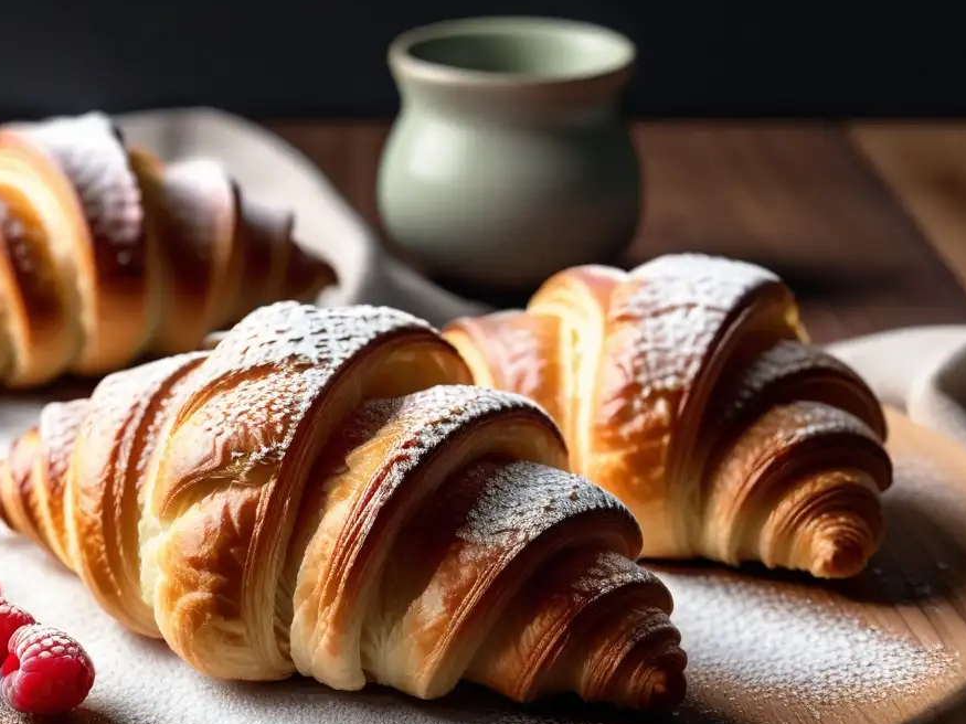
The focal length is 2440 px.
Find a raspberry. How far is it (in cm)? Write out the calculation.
Pixel: (44, 671)
Edges: (2, 667), (93, 679)
Span in the image = sqrt((93 - 2)^2 + (679 - 667)^2) = 92 px
Actual span ≈ 1.9 cm
Depth = focal length * actual span / span in the image = 2440 * 1.9 / 92 = 50.4 cm
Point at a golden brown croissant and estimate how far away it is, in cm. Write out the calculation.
Pixel: (342, 518)
Edges: (20, 438), (670, 602)
Span in the image = sqrt((670 - 20)^2 + (602 - 438)^2) = 670 px
Actual span ≈ 13.9 cm
Depth = focal length * actual span / span in the image = 2440 * 13.9 / 670 = 50.6 cm
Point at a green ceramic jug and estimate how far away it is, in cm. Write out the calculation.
Pixel: (509, 149)
Edges: (490, 287), (527, 18)
Span in the image = sqrt((527 - 490)^2 + (287 - 18)^2) = 272 px
Actual span ≈ 8.5 cm
Depth = focal length * actual span / span in the image = 2440 * 8.5 / 272 = 76.2 cm
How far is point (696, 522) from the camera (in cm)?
56.6
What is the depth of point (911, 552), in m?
0.574
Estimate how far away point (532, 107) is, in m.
0.754
